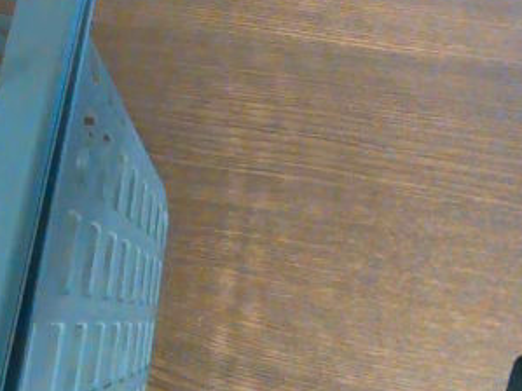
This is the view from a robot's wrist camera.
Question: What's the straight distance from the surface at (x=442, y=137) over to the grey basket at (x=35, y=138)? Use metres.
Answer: 0.331

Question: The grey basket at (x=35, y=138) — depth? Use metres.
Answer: 0.118

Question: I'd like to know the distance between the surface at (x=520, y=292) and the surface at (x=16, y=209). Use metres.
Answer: 0.340

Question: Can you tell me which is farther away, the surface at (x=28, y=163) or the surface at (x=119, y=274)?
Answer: surface at (x=119, y=274)

